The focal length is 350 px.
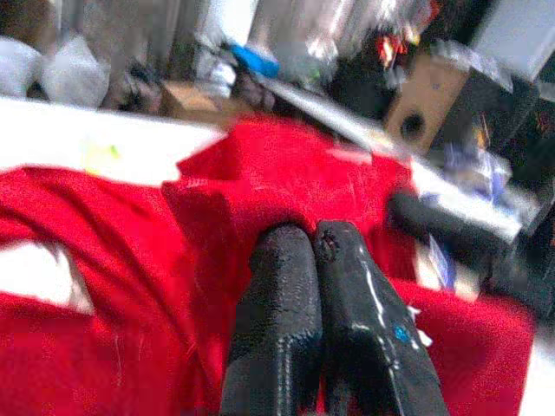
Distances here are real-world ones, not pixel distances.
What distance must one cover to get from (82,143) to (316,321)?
0.501 metres

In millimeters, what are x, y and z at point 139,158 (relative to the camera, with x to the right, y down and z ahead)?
(-194, -69, 486)

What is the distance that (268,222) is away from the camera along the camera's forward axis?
0.085 m

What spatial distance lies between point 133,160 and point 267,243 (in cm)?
45.2

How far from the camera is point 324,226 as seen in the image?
0.080m

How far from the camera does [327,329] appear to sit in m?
0.062

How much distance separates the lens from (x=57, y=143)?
17.70 inches

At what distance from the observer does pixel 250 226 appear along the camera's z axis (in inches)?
3.39

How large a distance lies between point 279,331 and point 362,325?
0.014 m

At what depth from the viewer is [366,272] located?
6.7 centimetres

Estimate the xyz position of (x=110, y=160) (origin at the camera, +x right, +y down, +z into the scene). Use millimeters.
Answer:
(-220, -62, 457)

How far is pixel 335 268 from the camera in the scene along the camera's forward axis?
0.228ft

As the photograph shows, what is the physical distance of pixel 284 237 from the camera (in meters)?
0.076

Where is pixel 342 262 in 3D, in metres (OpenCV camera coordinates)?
(0.012, 0.011, 0.070)

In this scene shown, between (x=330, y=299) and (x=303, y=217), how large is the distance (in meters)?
0.025

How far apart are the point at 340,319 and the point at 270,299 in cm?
1.2

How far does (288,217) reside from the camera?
8.4 centimetres
